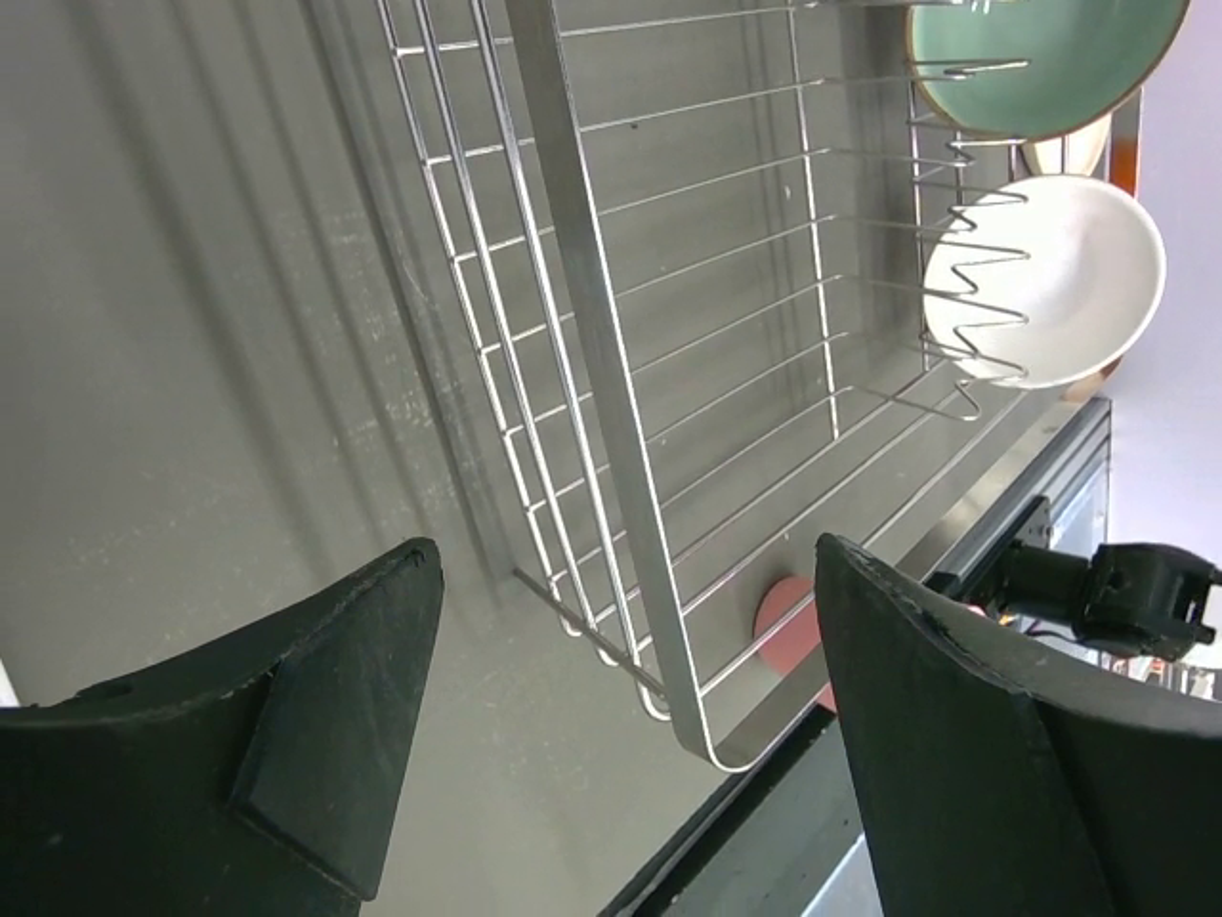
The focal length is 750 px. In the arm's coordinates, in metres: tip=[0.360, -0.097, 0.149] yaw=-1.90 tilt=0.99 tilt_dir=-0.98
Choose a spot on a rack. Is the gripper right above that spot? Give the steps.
Rack: at (600, 323)
Spot straight below the gripper: (358, 478)
Error right in the image ~ 0.013 m
Error up in the image ~ 0.047 m
Image right, in the arm's axes = (cos(yaw), sin(yaw)) = (cos(-1.90), sin(-1.90)) = (-0.323, -0.946)
Image up, in the arm's axes = (-sin(yaw), cos(yaw)) = (0.946, -0.323)
Move = error right * image right + error up * image up = 0.013 * (-0.323, -0.946) + 0.047 * (0.946, -0.323) = (0.040, -0.027) m
Target = tip + move = (0.360, -0.097) + (0.040, -0.027) = (0.400, -0.124) m
Distance to move = sqrt(0.040**2 + (-0.027)**2) = 0.048 m
Lined up (within 0.02 m)? 0.048 >= 0.02, so no
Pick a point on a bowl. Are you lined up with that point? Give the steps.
Bowl: at (1089, 276)
Spot straight below the gripper: (358, 478)
Error right in the image ~ 0.373 m
Error up in the image ~ 0.081 m
Image right, in the arm's axes = (cos(yaw), sin(yaw)) = (cos(-1.90), sin(-1.90)) = (-0.323, -0.946)
Image up, in the arm's axes = (-sin(yaw), cos(yaw)) = (0.946, -0.323)
Move = error right * image right + error up * image up = 0.373 * (-0.323, -0.946) + 0.081 * (0.946, -0.323) = (-0.044, -0.379) m
Target = tip + move = (0.360, -0.097) + (-0.044, -0.379) = (0.316, -0.476) m
Distance to move = sqrt((-0.044)**2 + (-0.379)**2) = 0.382 m
Lined up (within 0.02 m)? 0.382 >= 0.02, so no
